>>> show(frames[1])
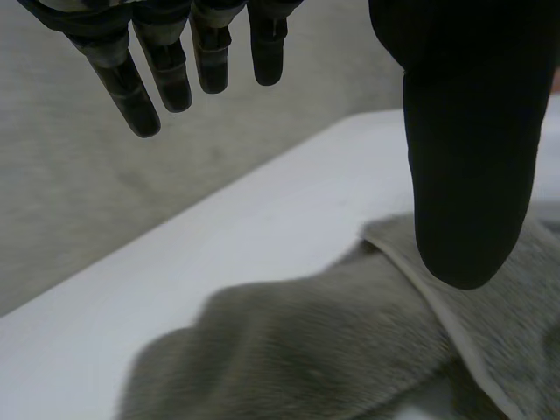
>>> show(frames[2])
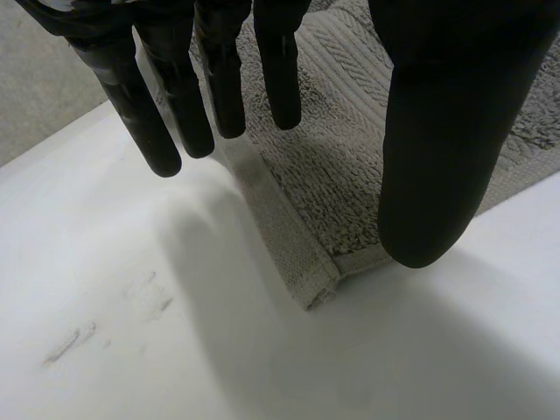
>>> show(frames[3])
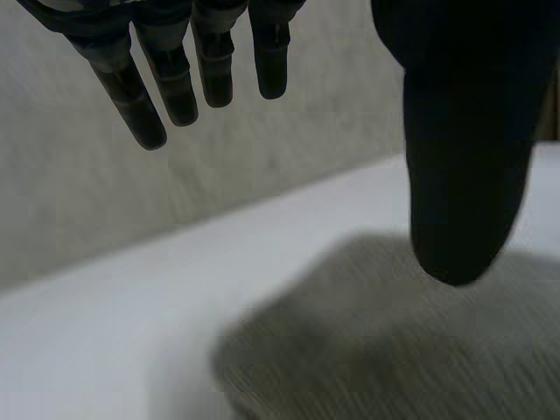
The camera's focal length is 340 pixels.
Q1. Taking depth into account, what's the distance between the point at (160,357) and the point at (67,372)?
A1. 8.4 cm

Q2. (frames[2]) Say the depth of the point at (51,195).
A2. 32.6 cm

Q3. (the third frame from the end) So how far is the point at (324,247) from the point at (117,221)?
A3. 42.4 cm

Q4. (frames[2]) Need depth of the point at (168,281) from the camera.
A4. 15.7 cm

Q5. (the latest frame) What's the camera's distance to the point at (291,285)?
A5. 34.5 cm

